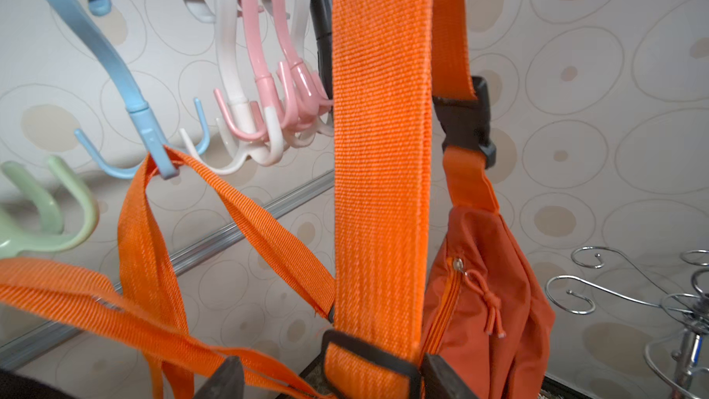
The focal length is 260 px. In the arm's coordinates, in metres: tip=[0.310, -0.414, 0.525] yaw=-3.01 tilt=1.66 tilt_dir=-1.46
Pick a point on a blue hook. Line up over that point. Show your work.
Blue hook: at (138, 110)
Going straight down, the gripper lands at: (332, 371)
Offset right in the image ≈ -0.086 m
Offset up in the image ≈ 0.087 m
Image right, in the arm's axes = (cos(yaw), sin(yaw)) = (cos(-3.01), sin(-3.01)) = (-0.991, -0.131)
Image up, in the arm's axes = (-sin(yaw), cos(yaw)) = (0.131, -0.991)
Move = offset right × image right + offset up × image up = -0.086 × (-0.991, -0.131) + 0.087 × (0.131, -0.991) = (0.097, -0.075) m
New position = tip + move = (0.310, -0.414) + (0.097, -0.075) = (0.407, -0.489) m
Distance to move = √(0.097² + (-0.075)²) = 0.123 m
Lined up before the move (within 0.02 m)? 0.123 ≥ 0.02, so no
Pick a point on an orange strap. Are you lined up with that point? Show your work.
Orange strap: at (383, 62)
Going straight down, the gripper lands at: (332, 371)
Offset right in the image ≈ 0.035 m
Offset up in the image ≈ 0.016 m
Image right, in the arm's axes = (cos(yaw), sin(yaw)) = (cos(-3.01), sin(-3.01)) = (-0.991, -0.131)
Image up, in the arm's axes = (-sin(yaw), cos(yaw)) = (0.131, -0.991)
Move = offset right × image right + offset up × image up = 0.035 × (-0.991, -0.131) + 0.016 × (0.131, -0.991) = (-0.033, -0.020) m
New position = tip + move = (0.310, -0.414) + (-0.033, -0.020) = (0.277, -0.434) m
Distance to move = √((-0.033)² + (-0.020)²) = 0.039 m
Lined up (within 0.02 m)? 0.039 ≥ 0.02, so no
